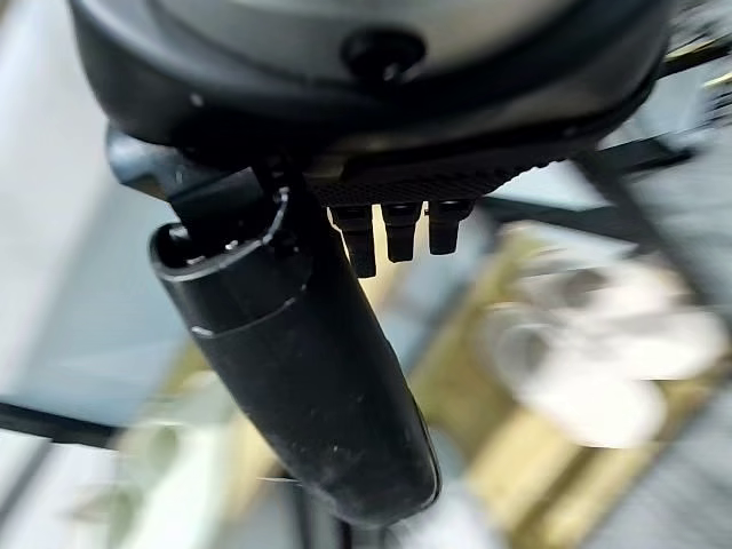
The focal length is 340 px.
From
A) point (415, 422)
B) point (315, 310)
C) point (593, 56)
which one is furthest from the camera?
point (415, 422)

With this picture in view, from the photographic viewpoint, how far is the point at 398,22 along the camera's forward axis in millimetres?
38

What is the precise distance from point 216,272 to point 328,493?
0.066 metres

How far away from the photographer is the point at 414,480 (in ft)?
0.310

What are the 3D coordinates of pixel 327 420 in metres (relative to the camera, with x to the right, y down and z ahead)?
(-0.008, 0.029, 0.076)

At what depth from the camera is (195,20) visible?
3.8cm

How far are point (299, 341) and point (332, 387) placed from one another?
0.014 meters

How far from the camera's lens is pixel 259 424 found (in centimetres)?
7.6

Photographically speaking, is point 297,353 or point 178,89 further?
point 297,353

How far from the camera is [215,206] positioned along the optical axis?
0.057 meters

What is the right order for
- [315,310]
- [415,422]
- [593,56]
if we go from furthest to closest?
[415,422] > [315,310] > [593,56]

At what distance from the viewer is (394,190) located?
7.0 cm

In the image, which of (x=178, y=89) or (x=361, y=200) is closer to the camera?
(x=178, y=89)

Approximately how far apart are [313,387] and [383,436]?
0.95 inches

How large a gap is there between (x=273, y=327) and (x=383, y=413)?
3.4 centimetres

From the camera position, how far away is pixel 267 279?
0.191 feet

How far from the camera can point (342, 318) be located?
0.068m

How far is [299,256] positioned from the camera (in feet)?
0.197

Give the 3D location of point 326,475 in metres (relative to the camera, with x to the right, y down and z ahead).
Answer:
(-0.009, 0.046, 0.084)

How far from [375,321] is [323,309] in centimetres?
1.7

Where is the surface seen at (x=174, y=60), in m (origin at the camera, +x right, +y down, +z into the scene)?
(-0.021, -0.026, 0.040)

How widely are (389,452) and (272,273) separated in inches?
2.18
